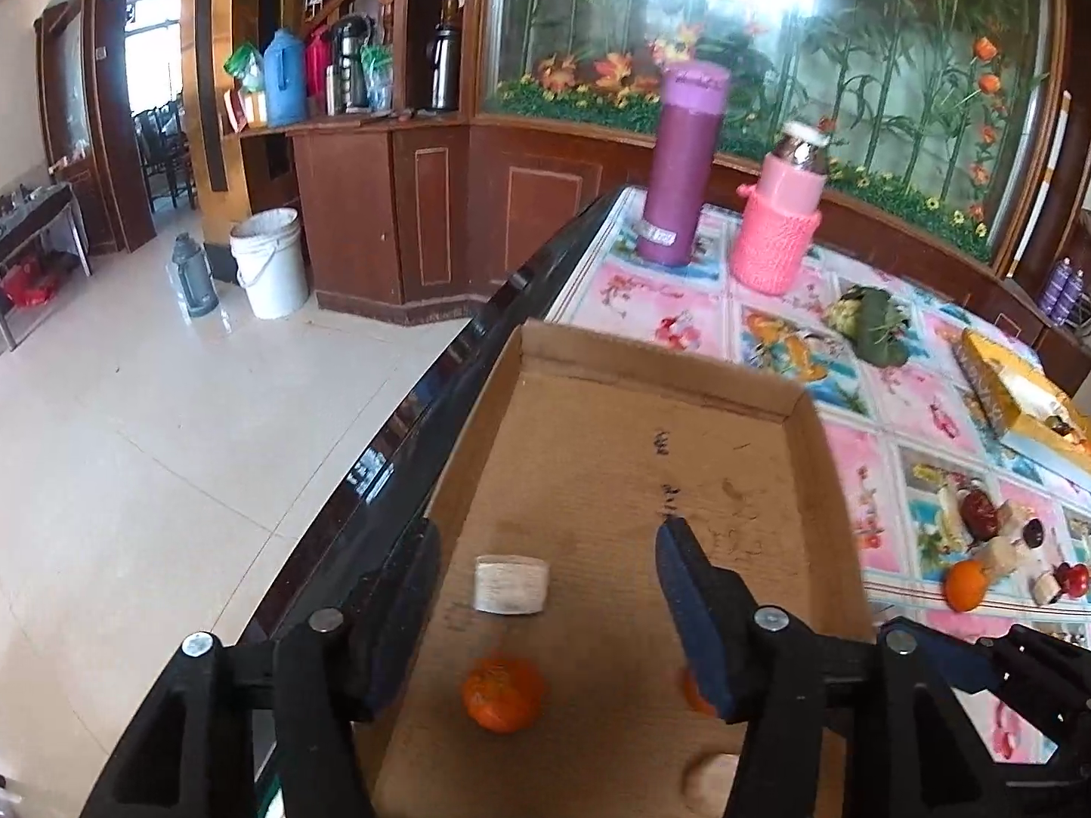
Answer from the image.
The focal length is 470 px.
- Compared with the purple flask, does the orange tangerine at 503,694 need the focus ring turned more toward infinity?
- No
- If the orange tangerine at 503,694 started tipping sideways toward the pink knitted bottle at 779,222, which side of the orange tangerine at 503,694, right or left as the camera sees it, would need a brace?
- Right
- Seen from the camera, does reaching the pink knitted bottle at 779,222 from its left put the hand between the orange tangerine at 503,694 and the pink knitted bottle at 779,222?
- Yes
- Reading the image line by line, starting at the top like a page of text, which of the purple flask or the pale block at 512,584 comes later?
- The pale block
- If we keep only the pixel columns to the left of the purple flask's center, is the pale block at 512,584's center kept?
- Yes
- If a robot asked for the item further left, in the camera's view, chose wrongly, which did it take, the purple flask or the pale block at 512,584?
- The purple flask
